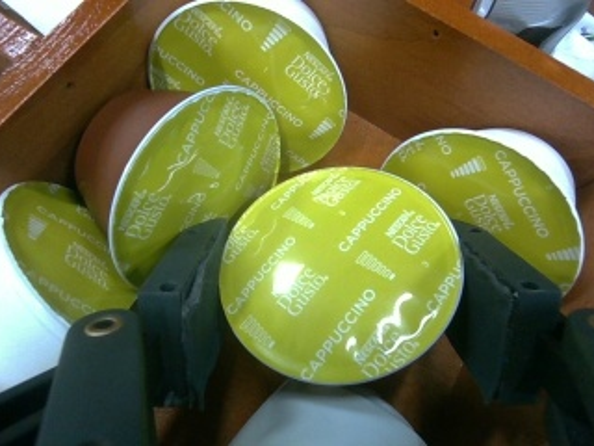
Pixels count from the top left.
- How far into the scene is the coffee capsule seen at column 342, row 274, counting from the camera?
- That's 7.5cm.
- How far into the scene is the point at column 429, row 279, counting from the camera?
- That's 7.3cm.
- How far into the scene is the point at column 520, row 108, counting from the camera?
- That's 10.5cm.
